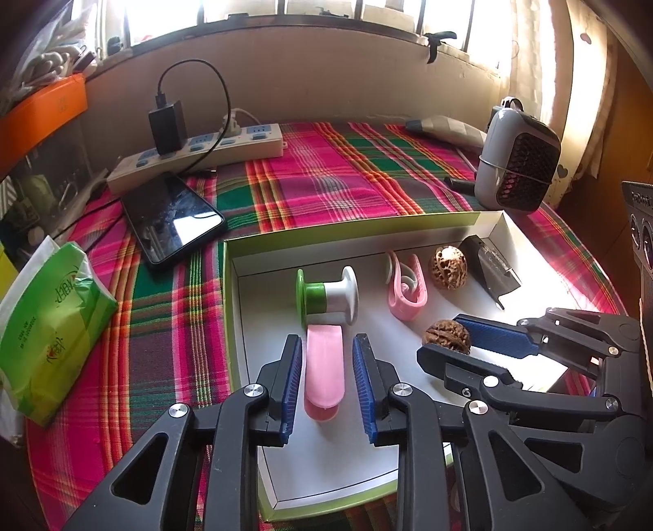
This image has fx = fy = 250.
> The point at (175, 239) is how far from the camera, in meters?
Close to 0.178 m.
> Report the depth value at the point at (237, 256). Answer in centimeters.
Maybe 15.2 cm.
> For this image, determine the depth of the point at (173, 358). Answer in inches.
Depth: 5.1 in.
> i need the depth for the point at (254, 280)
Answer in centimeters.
16.7 cm from the camera.
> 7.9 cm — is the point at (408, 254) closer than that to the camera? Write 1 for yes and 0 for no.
0
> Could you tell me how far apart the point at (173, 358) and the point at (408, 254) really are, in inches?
Just about 7.3 in.
